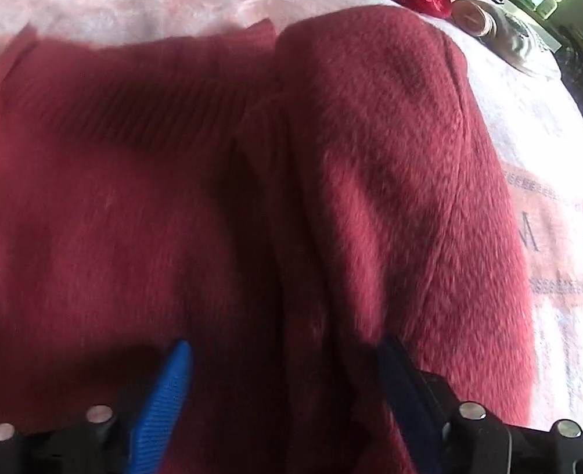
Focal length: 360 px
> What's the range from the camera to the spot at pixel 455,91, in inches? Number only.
5
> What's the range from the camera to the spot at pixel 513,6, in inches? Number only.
39
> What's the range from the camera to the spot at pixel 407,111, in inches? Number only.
5
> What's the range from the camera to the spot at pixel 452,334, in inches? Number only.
4
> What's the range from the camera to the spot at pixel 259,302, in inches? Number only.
5
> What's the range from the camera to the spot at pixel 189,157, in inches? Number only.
6
